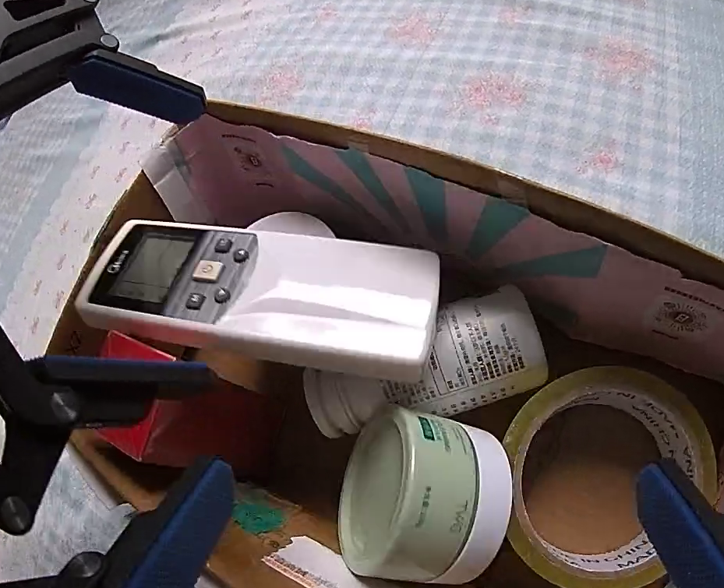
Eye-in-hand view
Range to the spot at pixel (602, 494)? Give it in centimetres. 19 cm
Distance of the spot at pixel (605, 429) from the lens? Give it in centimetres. 20 cm
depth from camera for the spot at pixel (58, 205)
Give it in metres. 0.42 m
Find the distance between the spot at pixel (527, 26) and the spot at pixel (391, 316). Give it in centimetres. 29 cm
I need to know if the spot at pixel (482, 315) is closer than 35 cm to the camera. Yes
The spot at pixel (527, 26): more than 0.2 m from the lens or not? Yes
